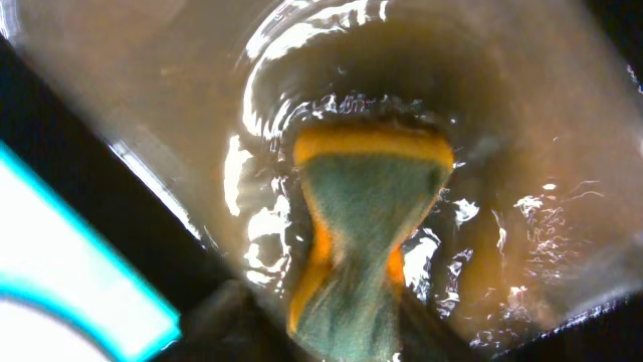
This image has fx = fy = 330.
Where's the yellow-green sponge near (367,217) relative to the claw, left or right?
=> right
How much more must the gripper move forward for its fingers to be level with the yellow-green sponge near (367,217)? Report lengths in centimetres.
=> 2.3 centimetres
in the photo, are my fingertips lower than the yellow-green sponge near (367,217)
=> yes
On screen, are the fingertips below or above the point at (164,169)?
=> below
